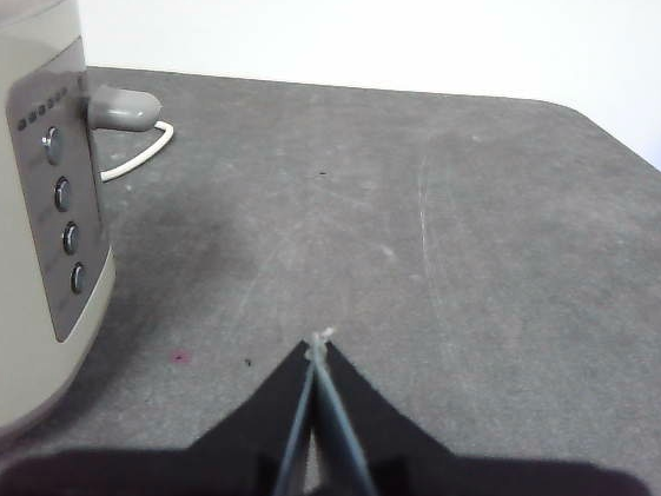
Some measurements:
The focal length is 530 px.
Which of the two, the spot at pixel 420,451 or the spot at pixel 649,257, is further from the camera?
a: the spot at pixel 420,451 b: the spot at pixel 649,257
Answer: b
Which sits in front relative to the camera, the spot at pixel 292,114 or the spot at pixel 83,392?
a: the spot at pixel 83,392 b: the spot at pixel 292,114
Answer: a
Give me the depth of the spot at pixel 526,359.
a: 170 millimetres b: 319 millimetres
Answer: b
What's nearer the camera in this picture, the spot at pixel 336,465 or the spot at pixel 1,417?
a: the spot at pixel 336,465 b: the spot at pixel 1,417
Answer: a
